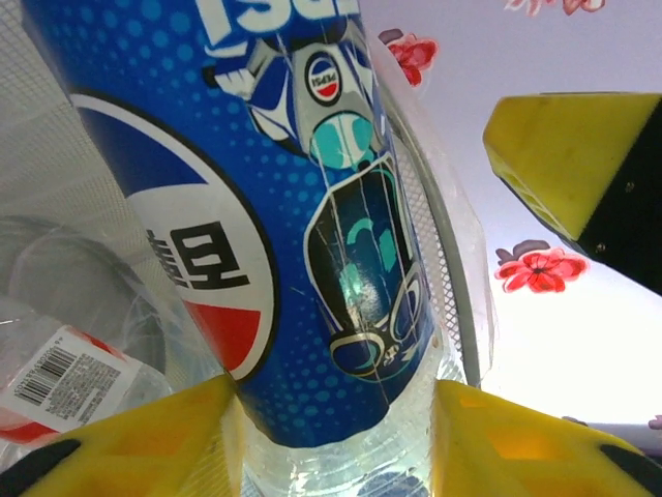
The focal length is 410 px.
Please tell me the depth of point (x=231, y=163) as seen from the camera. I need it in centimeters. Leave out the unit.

6.4

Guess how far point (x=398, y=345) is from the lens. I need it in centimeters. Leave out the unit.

8.5

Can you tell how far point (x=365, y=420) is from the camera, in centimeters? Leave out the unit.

8.7

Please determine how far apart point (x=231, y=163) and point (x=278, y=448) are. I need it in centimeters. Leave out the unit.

6.4

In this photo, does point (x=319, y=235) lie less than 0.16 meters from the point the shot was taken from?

yes

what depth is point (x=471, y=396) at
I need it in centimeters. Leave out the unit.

8.0

